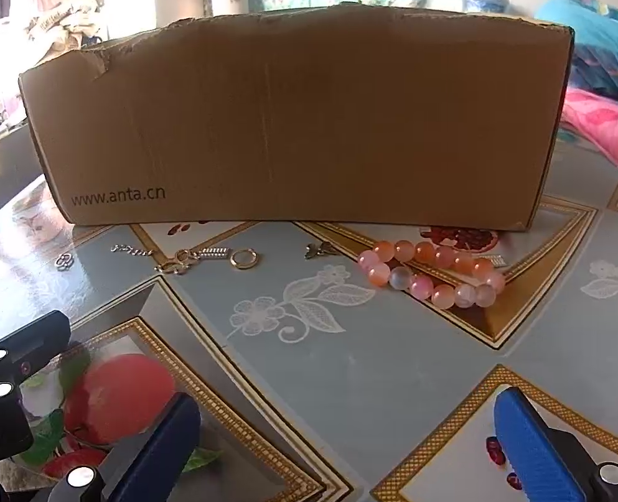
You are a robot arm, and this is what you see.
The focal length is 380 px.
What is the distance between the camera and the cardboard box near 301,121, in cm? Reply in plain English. The cardboard box near 301,121 appears at a camera distance of 16.5 cm.
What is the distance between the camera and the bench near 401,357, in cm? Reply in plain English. The bench near 401,357 appears at a camera distance of 12.7 cm.
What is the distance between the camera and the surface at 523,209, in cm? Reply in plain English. The surface at 523,209 appears at a camera distance of 17.2 cm.
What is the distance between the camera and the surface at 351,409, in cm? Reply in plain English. The surface at 351,409 appears at a camera distance of 11.2 cm.
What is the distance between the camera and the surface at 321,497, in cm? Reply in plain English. The surface at 321,497 appears at a camera distance of 9.0 cm.
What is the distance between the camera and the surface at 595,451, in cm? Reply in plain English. The surface at 595,451 appears at a camera distance of 8.3 cm.
